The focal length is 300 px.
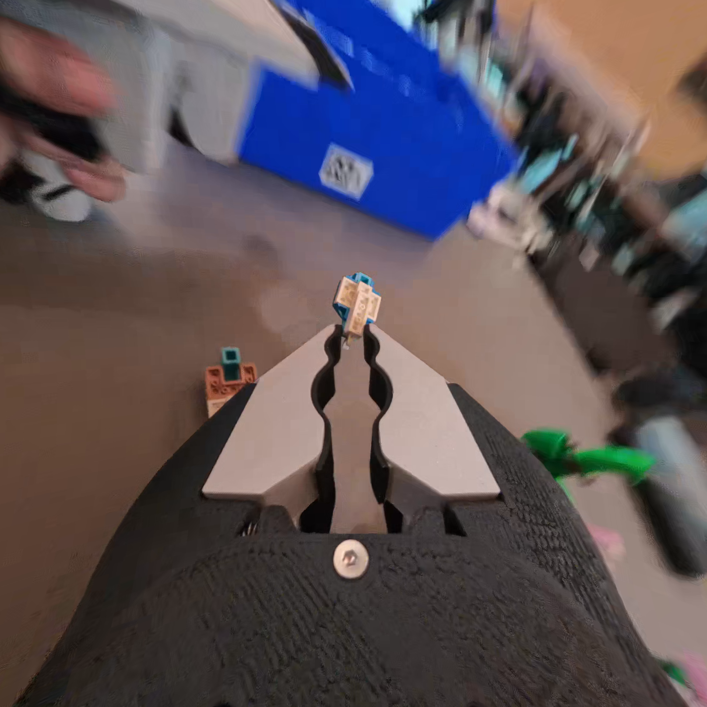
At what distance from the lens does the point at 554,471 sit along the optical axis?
0.211 metres

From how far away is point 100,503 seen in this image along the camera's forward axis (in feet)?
0.372

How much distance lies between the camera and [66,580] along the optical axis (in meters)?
0.101

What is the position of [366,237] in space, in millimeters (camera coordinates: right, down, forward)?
(13, -111, 284)

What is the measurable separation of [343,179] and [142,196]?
159 mm

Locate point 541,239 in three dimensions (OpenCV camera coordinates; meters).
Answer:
(0.342, -0.207, 0.539)

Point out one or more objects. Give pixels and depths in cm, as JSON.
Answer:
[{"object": "grey table", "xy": [115, 306], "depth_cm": 14.9}]

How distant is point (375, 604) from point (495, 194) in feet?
2.008

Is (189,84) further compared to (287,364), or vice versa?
(189,84)

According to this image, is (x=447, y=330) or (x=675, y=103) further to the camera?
(x=675, y=103)

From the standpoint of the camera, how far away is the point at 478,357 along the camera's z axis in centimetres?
28.1

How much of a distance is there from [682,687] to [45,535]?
12.13 inches

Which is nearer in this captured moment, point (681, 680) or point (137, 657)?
point (137, 657)

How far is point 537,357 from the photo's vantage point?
336 millimetres

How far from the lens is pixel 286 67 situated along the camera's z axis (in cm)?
8.3

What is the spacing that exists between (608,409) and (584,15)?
472mm

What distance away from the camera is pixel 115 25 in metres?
0.081

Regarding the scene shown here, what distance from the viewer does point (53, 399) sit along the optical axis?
4.77 inches
